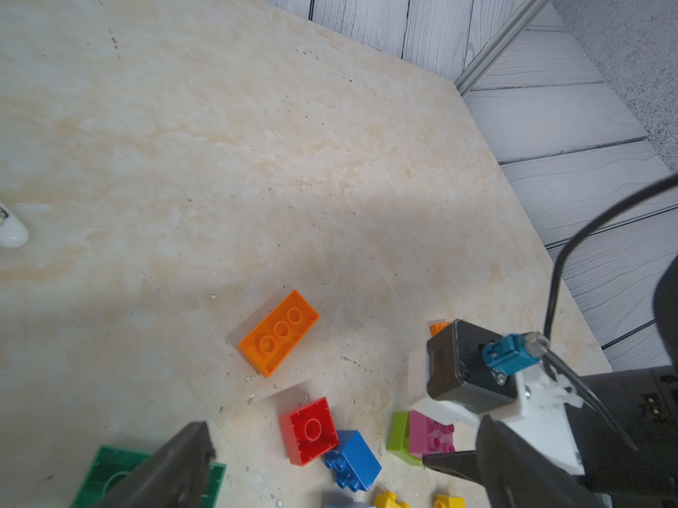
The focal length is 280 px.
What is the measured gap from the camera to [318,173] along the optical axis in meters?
0.335

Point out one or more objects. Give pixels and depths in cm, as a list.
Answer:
- green brick (104,469): 13.7 cm
- long orange brick (279,332): 22.0 cm
- red brick (309,428): 19.3 cm

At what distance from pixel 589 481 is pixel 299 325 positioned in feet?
0.618

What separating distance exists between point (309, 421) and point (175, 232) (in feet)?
0.542

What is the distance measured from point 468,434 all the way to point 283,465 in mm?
203

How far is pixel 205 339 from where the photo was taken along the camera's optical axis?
199 millimetres

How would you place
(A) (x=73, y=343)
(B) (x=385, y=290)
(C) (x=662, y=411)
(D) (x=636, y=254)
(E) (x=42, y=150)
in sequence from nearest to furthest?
1. (C) (x=662, y=411)
2. (A) (x=73, y=343)
3. (E) (x=42, y=150)
4. (B) (x=385, y=290)
5. (D) (x=636, y=254)

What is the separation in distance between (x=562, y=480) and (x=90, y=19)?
41.8 cm

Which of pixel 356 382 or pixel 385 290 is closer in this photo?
pixel 356 382

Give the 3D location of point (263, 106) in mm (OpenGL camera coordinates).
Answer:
(-87, 158, -334)

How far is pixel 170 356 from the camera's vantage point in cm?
18.4

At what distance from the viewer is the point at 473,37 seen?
2.222 feet

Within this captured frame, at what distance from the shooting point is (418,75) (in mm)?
633

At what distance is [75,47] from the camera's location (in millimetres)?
243

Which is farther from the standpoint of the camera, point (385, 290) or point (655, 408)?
point (385, 290)

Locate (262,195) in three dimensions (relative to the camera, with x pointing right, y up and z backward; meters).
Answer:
(-0.074, 0.052, -0.279)

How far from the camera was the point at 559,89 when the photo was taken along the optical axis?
2.054 ft

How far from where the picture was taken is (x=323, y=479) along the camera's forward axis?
0.656ft
